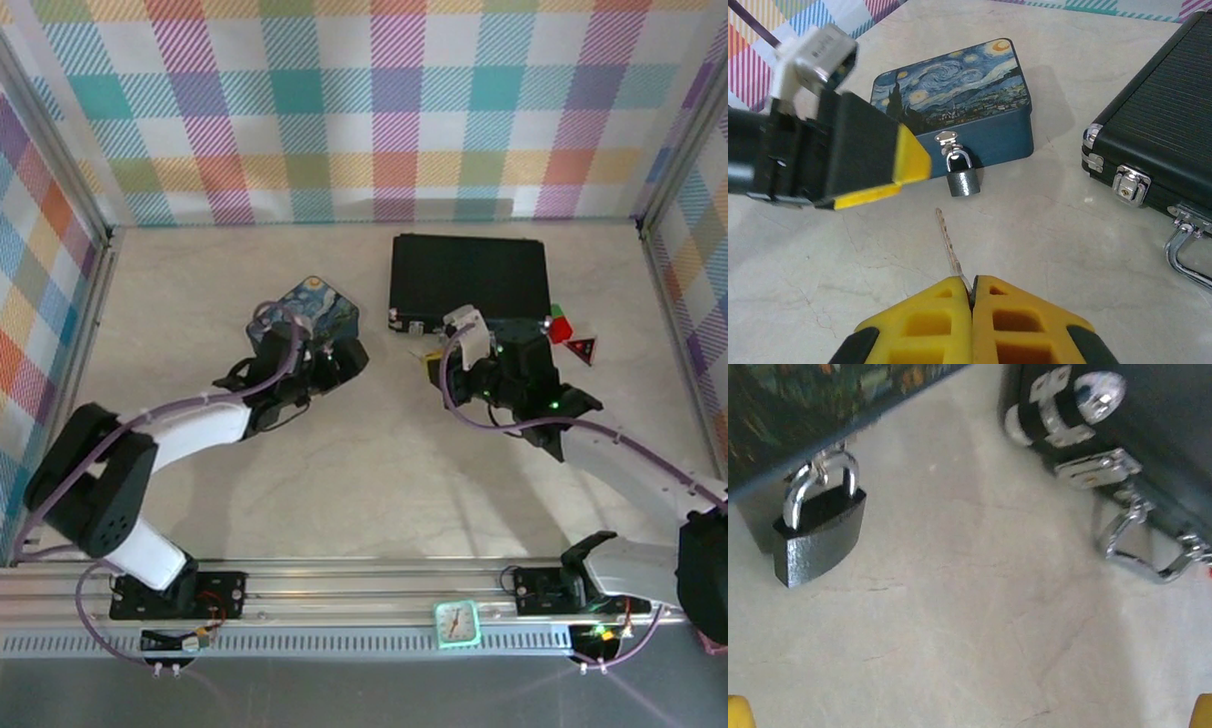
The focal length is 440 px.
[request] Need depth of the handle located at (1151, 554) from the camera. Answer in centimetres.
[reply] 34.3 cm
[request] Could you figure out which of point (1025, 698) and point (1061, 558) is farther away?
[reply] point (1061, 558)
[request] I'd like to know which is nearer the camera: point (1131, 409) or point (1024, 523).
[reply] point (1131, 409)
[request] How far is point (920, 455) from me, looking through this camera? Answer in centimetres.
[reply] 19.8 cm
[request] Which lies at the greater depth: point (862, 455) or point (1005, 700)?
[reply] point (1005, 700)
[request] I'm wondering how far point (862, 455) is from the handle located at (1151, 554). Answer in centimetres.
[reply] 25.3 cm
